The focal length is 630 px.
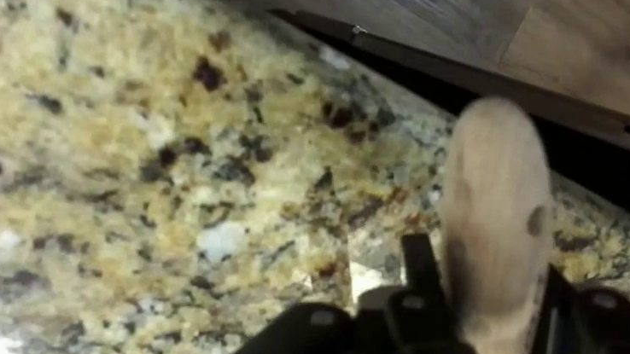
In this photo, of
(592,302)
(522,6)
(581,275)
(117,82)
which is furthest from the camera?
(522,6)

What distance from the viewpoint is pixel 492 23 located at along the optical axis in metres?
1.111

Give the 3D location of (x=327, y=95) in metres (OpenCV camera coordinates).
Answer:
(0.003, -0.021, 0.166)

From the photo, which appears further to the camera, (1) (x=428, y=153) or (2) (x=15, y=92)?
(1) (x=428, y=153)

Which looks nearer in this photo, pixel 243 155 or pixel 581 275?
pixel 243 155

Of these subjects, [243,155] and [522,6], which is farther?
[522,6]

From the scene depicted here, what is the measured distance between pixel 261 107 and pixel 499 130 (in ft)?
0.201

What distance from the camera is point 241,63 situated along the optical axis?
15.6 cm

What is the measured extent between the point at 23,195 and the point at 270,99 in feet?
0.203

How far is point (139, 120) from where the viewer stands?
15.2 cm

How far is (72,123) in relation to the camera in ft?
0.483

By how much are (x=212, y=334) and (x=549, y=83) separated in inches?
44.92

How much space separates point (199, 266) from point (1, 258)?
46mm

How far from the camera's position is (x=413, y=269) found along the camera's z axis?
146 millimetres

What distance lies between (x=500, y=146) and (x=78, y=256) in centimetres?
10.4

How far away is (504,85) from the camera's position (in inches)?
19.95

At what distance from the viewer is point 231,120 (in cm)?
16.0

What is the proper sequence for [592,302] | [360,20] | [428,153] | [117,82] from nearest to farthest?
[592,302] < [117,82] < [428,153] < [360,20]

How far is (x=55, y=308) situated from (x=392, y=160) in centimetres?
9.7

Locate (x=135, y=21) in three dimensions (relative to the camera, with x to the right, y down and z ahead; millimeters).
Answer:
(-40, -34, 145)

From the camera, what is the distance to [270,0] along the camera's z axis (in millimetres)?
986

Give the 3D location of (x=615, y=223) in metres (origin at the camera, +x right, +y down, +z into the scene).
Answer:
(0.111, 0.017, 0.223)

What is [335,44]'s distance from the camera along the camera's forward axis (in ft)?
2.555
